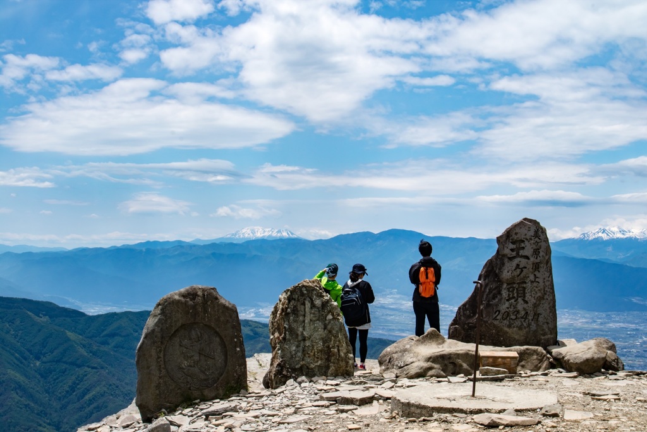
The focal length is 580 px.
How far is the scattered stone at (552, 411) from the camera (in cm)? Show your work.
Edge pixels: (540, 410), (562, 410)
Real span ≈ 32.9 cm
Span in pixels = 562 - 540 = 22 px
Distance = focal length * real span / span in pixels = 580 * 32.9 / 22 = 867.4 cm
